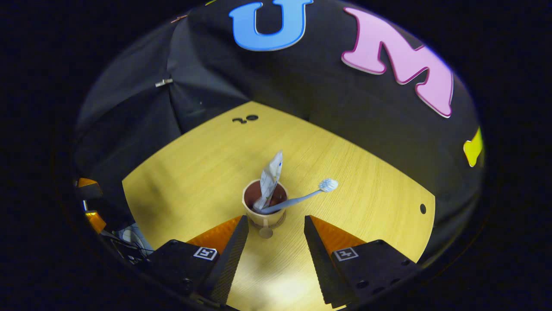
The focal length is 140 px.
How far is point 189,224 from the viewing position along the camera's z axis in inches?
10.37

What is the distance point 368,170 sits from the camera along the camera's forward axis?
400 mm

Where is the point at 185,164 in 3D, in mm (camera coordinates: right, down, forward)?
(-290, 14, 379)

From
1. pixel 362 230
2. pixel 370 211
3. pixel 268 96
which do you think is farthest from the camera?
pixel 268 96

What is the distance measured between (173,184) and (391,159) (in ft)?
2.529

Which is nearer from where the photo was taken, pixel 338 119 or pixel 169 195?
pixel 169 195

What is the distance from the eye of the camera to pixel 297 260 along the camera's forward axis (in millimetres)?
221

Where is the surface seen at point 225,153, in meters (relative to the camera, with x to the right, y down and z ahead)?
(-0.160, -0.026, 0.428)

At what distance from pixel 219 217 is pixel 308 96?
50.2 centimetres

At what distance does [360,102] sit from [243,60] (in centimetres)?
46.8

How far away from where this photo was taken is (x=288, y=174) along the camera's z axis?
38.4 centimetres

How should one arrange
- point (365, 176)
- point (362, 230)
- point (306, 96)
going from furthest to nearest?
point (306, 96) > point (365, 176) > point (362, 230)

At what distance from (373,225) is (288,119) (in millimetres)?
556

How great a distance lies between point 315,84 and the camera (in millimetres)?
369

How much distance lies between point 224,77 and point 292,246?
2.646ft

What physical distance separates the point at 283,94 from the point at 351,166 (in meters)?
0.397

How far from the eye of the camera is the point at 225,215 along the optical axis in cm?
28.9

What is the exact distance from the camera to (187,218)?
276 millimetres

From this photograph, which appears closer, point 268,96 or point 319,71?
point 319,71

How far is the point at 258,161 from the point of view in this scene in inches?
16.25

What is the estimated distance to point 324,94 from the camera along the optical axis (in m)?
0.388

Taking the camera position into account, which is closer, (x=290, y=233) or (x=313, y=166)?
(x=290, y=233)

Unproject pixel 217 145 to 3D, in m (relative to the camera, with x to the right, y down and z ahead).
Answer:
(-0.204, -0.060, 0.453)
